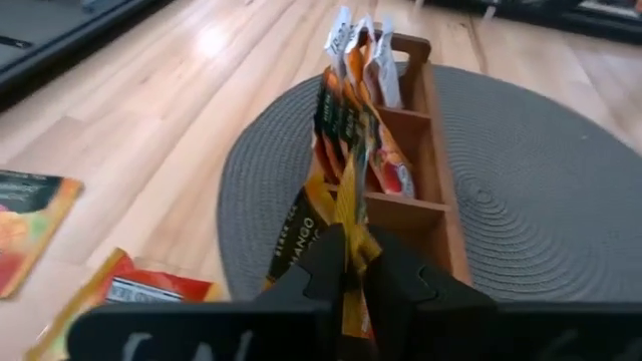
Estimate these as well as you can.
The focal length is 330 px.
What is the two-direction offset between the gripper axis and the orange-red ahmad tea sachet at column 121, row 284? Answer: You'd move 10.6cm left and 4.2cm down.
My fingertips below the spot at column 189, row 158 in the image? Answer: Yes.
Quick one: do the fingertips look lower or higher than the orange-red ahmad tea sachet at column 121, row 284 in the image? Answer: The fingertips are higher in the image.
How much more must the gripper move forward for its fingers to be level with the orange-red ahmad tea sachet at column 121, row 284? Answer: Still 3.0cm.
